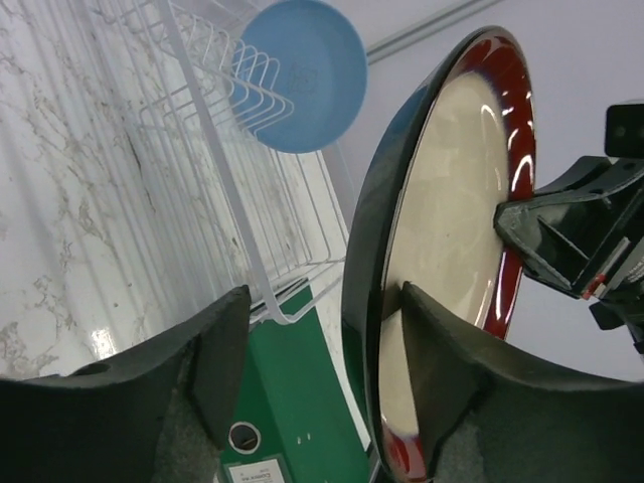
I'm wondering how far the surface at column 147, row 361 is from the surface at column 9, row 207. Report lengths in cm.
Answer:
26.9 cm
What's the depth to the surface at column 147, row 361 in cm?
Answer:
7.7 cm
Please report the distance between the lens and the surface at column 236, row 384. Report lengths in cm.
Answer:
12.2 cm
